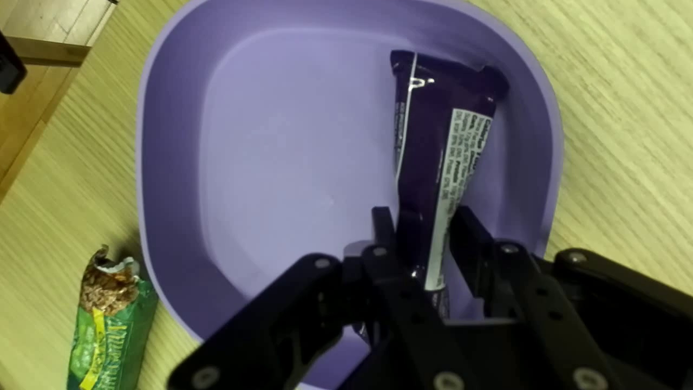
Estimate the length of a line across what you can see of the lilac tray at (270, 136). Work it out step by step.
Real size ≈ 18.5 cm
Edge pixels: (136, 170), (560, 170)
Size in the image = 560 - 136 = 424 px
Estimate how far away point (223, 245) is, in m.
0.226
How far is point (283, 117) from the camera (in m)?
0.197
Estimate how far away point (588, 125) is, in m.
0.163
